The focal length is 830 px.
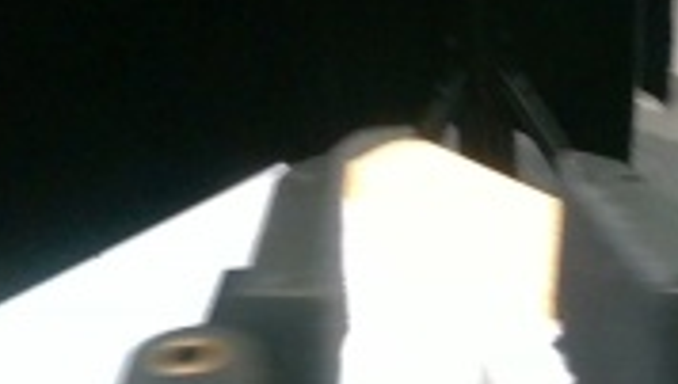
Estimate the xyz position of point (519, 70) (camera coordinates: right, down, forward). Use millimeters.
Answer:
(298, -200, 1341)

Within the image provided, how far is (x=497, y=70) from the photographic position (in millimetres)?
1319

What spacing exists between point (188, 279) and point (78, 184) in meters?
0.57

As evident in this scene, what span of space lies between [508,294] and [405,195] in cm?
11.7

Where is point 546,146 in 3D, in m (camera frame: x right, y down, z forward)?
(0.343, -0.075, 1.348)

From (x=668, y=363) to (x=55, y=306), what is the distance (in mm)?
396

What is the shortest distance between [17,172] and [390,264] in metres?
0.62

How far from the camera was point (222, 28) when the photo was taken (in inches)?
39.49

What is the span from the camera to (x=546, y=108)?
1345 mm

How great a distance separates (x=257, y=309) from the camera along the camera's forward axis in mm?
78

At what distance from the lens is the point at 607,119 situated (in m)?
1.28

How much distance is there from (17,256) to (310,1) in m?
0.47

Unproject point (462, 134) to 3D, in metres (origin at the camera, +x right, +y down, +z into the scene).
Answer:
(0.213, -0.098, 1.406)

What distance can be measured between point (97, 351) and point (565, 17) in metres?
1.02

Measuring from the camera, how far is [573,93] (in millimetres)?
1297

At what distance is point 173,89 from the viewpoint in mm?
987

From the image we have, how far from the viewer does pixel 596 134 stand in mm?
1306

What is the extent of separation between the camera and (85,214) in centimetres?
97.2
